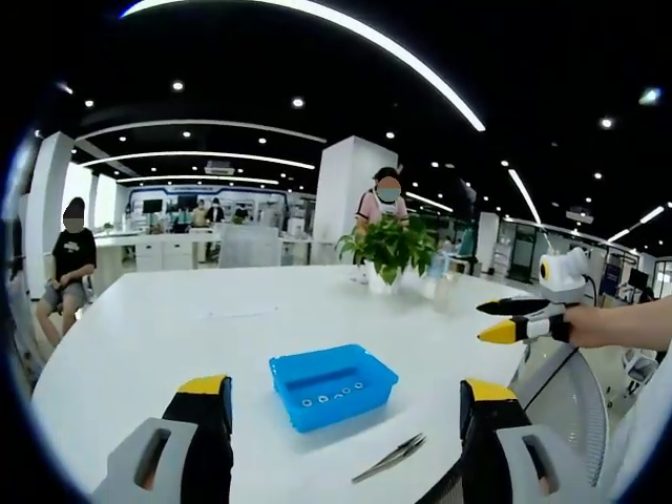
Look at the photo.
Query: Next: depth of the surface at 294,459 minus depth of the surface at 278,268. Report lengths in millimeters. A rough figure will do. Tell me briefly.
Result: -964mm.
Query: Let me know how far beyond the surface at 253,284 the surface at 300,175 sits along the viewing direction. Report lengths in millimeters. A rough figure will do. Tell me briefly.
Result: About 3990mm.
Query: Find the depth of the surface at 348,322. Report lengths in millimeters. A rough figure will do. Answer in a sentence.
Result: I'd say 607mm.
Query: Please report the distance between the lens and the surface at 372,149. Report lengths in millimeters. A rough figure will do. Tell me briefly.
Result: Around 3051mm.
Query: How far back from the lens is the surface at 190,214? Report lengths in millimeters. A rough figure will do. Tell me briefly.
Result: 3888mm, roughly.
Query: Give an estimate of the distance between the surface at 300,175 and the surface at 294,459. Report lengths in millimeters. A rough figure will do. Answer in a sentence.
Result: They're about 5393mm apart.
